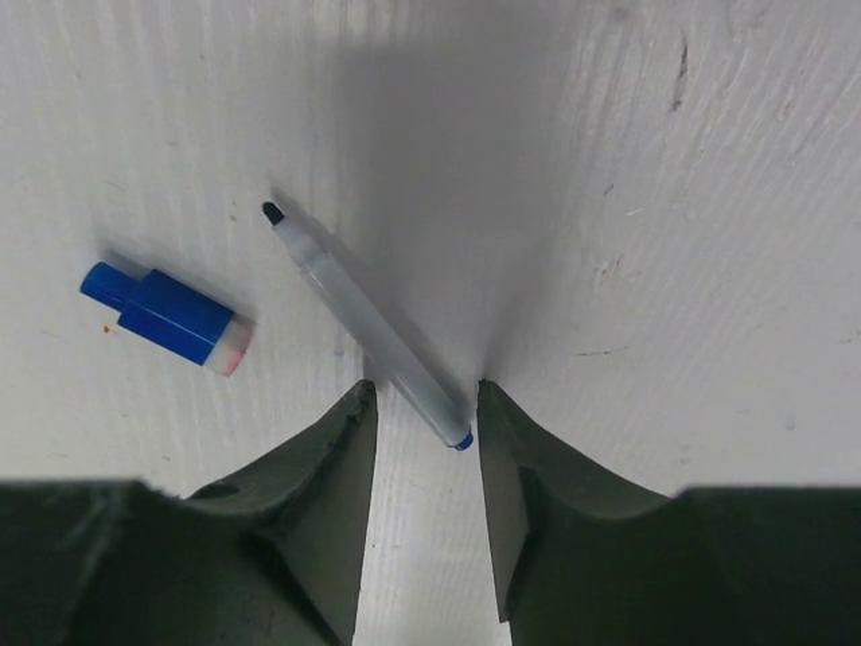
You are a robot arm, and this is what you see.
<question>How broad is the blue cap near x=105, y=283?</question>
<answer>10 mm</answer>
